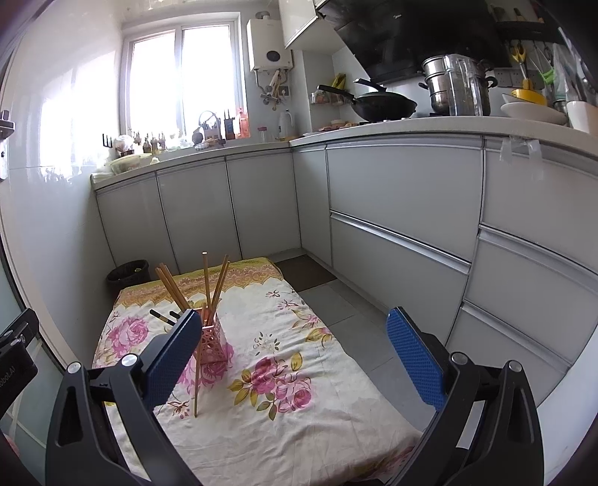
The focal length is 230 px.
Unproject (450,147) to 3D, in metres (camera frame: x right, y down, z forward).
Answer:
(0.395, -0.254, 0.448)

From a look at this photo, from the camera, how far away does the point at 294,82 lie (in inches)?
60.10

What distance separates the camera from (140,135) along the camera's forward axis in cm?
134.3

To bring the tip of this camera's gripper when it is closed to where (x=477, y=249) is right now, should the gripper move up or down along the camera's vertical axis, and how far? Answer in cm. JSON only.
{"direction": "up", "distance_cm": 3.2}

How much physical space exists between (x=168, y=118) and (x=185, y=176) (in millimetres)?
880

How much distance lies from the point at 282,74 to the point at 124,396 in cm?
207.7

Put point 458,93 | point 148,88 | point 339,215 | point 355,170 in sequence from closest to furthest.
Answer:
point 458,93
point 355,170
point 339,215
point 148,88

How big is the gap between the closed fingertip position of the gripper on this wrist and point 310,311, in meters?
0.469

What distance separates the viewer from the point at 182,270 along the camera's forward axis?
1.257 m

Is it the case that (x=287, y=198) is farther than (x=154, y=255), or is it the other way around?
(x=287, y=198)

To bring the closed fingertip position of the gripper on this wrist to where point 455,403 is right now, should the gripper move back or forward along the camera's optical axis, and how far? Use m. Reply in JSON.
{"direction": "back", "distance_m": 0.086}

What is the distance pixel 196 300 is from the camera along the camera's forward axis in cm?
64.7

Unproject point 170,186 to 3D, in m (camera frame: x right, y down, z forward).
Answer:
(-0.673, -0.331, 1.089)

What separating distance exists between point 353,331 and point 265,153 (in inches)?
41.19

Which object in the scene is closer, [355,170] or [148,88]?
[355,170]

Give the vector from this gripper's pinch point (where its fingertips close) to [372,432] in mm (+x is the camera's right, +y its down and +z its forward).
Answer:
(115, 241, 119)

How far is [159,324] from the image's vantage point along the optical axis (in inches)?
21.21

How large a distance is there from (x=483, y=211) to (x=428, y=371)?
0.546m

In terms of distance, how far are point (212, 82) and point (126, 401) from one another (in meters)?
2.149

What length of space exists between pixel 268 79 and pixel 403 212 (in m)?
1.611

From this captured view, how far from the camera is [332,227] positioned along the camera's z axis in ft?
3.674

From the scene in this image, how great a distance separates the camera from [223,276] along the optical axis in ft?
1.509

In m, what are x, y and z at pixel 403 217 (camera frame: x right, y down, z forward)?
(0.349, -0.099, 0.684)

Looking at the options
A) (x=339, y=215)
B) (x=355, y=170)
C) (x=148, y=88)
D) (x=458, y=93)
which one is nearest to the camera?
(x=458, y=93)

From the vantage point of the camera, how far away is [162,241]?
115.7 cm

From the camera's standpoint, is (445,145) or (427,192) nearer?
(445,145)

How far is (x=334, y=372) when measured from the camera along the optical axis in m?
0.380
